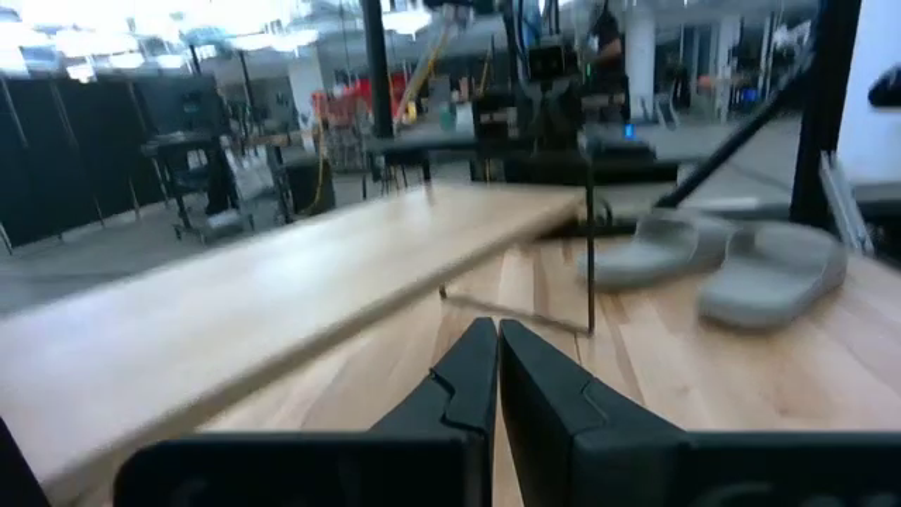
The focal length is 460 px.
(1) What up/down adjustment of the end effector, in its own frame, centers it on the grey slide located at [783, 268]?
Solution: It's 10.1 centimeters down in the gripper's frame.
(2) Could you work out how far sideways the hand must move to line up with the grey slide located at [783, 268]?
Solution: That's 30.3 centimeters to the right.
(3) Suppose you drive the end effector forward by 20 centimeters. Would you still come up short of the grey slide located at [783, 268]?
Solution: yes
